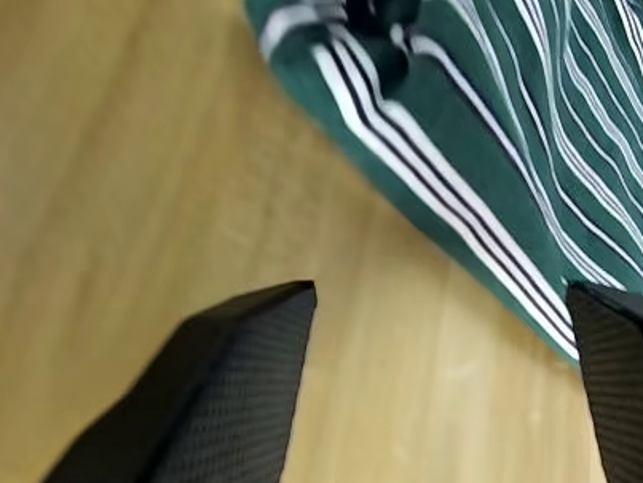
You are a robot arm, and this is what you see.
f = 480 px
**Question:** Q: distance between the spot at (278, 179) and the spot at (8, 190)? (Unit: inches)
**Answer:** About 2.3 inches apart.

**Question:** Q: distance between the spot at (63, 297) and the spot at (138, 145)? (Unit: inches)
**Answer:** About 1.4 inches apart.

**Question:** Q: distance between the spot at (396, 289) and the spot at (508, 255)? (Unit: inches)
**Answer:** About 1.8 inches apart.

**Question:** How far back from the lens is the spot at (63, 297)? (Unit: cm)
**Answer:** I'd say 10.8 centimetres.

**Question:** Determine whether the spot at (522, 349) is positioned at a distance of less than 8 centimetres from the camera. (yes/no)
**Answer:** No

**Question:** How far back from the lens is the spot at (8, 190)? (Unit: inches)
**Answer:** Its depth is about 4.2 inches.

